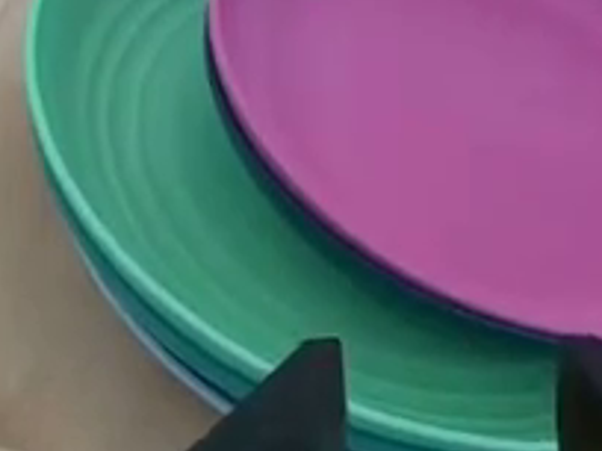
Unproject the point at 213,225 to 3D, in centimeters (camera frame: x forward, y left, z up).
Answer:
(26.1, 2.3, 0.0)

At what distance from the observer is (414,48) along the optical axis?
1.003 feet

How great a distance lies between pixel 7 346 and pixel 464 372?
122mm

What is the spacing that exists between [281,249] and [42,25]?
0.297ft

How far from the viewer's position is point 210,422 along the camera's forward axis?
0.258m

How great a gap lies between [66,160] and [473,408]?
0.121m

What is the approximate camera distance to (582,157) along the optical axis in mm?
294

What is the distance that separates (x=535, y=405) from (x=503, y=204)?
6.0cm

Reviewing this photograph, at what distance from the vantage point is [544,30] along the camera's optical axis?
0.324 m

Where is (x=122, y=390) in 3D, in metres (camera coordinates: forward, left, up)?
(0.259, 0.047, -0.044)

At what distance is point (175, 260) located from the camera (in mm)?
249

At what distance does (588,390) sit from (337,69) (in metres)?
0.211

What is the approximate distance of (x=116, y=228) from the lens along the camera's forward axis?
0.248 m

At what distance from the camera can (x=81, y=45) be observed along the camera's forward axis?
0.921ft

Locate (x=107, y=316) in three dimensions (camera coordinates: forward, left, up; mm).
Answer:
(273, 54, -26)

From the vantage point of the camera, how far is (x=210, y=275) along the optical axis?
25.0 cm

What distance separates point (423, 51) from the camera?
30.6 centimetres
